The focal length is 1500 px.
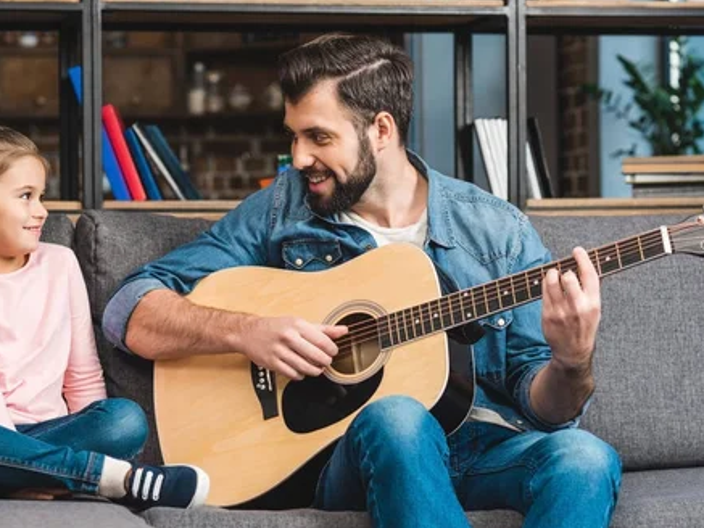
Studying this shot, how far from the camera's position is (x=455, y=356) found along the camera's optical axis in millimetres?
2304

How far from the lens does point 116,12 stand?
316cm

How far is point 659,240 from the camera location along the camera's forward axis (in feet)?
7.08

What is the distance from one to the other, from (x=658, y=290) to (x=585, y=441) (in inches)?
26.6

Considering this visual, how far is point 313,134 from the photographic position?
2.56 metres

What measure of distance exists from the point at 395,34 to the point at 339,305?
1617 mm

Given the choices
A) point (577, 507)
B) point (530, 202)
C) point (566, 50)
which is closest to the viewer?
point (577, 507)

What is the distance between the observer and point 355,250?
253 cm

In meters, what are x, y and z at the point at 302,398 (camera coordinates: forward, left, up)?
(2.35, 0.08, -0.21)

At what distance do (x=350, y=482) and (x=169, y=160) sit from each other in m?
1.28

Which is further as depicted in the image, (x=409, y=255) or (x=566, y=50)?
(x=566, y=50)

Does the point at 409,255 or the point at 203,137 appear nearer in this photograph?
the point at 409,255

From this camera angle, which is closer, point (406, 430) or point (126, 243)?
point (406, 430)

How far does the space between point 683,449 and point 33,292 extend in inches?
46.3

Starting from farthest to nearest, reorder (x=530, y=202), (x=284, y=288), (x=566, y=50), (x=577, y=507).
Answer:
(x=566, y=50) > (x=530, y=202) > (x=284, y=288) > (x=577, y=507)

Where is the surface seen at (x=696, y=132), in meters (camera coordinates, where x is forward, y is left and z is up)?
(5.29, -1.21, 0.46)

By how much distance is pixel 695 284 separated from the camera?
2789 millimetres

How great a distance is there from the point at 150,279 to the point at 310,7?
88 centimetres

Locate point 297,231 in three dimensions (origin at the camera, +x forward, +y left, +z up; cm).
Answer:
(256, 9, 6)

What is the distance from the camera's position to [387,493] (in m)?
2.04

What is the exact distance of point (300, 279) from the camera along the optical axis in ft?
8.10

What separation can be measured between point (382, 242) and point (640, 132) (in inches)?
131

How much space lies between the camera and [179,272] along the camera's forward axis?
8.46ft
